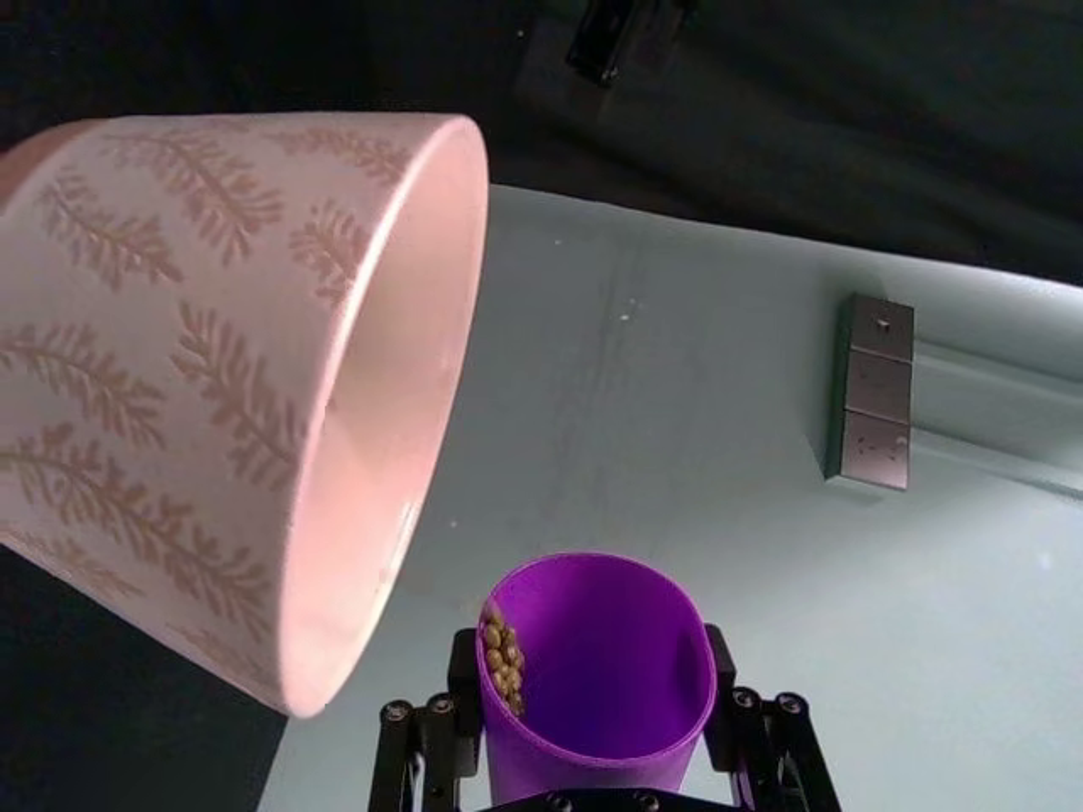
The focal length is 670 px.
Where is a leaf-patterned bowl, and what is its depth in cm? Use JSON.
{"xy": [205, 389], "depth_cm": 9.1}
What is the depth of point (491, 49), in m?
0.483
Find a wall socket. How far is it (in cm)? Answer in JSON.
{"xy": [872, 395], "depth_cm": 85.3}
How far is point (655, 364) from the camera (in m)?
0.865
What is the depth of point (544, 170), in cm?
83.3
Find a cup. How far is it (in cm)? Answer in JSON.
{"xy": [593, 679], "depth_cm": 16.3}
